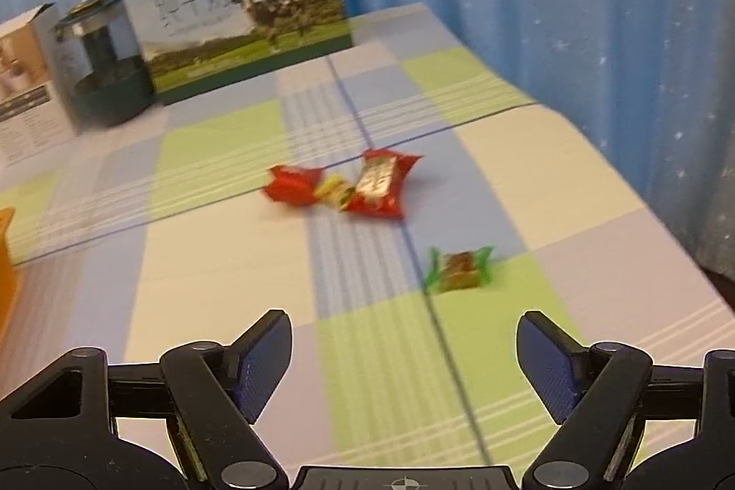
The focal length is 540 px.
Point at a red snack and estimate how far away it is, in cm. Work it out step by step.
Pixel: (376, 197)
Edge pixels: (372, 215), (391, 150)
Apparent span = sqrt((391 - 372)^2 + (215 - 150)^2) = 68 px
True span ≈ 5.3 cm
Depth = focal length * true span / apparent span = 540 * 5.3 / 68 = 42.1 cm
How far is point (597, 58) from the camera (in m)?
0.877
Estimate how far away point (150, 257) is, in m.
0.417
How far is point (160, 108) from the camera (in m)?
0.665
